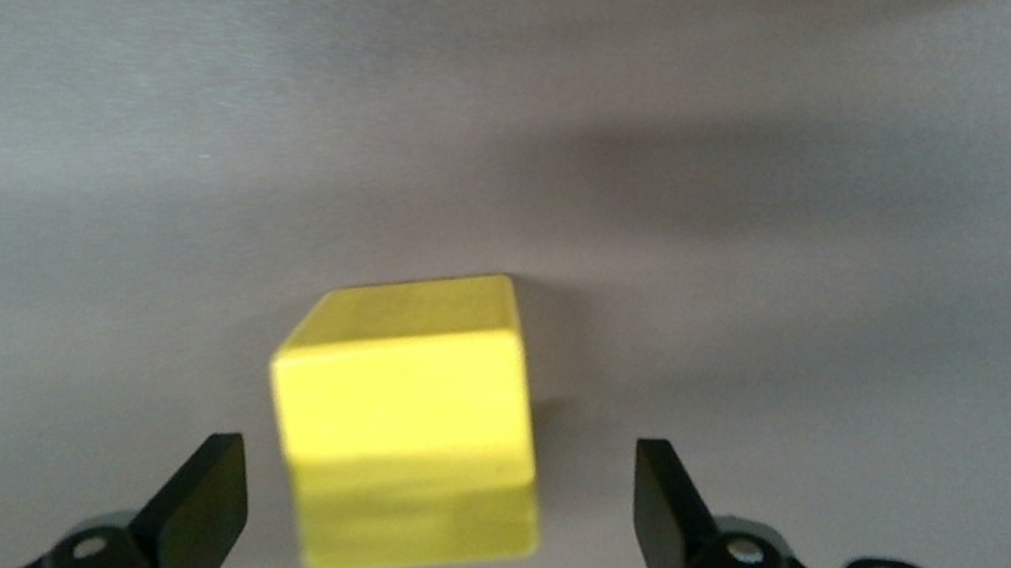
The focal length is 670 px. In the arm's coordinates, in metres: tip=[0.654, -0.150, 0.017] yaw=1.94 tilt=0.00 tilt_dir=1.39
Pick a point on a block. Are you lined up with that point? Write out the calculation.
Block: pixel (404, 417)
Going straight down, the gripper lands at: (446, 455)
Error right in the picture ≈ -0.006 m
Error up in the picture ≈ 0.024 m
Picture right, in the arm's axes = (cos(yaw), sin(yaw)) = (cos(1.94), sin(1.94)) = (-0.361, 0.933)
Picture up, in the arm's axes = (-sin(yaw), cos(yaw)) = (-0.933, -0.361)
Move = error right · picture right + error up · picture up = -0.006 · (-0.361, 0.933) + 0.024 · (-0.933, -0.361) = (-0.020, -0.014) m
Goal = tip + move = (0.654, -0.150) + (-0.020, -0.014) = (0.634, -0.164) m
Distance to move = √((-0.020)² + (-0.014)²) = 0.024 m
Lined up (within 0.02 m)? 0.024 ≥ 0.02, so no
